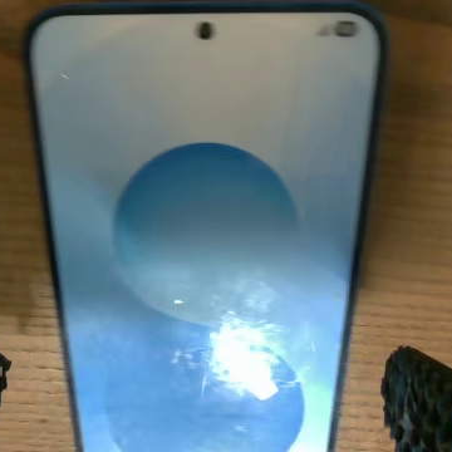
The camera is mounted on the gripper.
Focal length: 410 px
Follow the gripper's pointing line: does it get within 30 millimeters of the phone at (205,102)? no
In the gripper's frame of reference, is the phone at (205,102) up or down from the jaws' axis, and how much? up: 58 millimeters
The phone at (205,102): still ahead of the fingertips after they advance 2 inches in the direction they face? no
